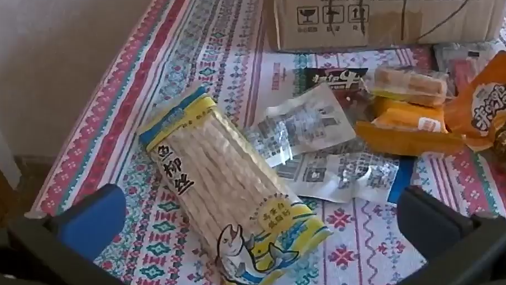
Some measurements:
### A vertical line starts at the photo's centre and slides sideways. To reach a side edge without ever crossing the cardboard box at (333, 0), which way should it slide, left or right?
Left.

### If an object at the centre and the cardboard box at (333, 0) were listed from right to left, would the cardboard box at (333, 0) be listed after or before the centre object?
Before.

